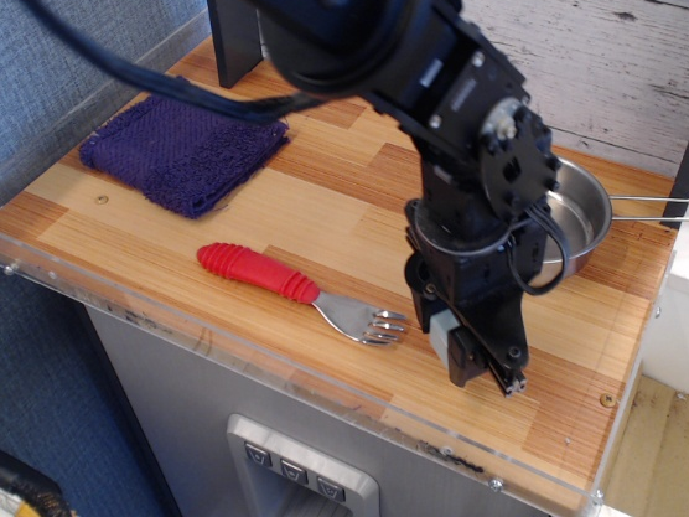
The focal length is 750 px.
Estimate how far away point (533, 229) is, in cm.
31.4
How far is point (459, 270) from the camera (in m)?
0.31
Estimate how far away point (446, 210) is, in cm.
29.2
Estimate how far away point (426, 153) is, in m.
0.28
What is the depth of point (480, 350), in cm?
33.8
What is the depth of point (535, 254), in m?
0.33
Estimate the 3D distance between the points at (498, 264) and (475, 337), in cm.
3.9
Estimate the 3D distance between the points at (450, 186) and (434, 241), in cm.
3.0
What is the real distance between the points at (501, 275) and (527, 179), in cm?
6.5
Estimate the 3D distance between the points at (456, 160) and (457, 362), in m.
0.11
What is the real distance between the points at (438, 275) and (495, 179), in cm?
8.7
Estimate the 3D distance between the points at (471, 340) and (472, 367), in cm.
1.7
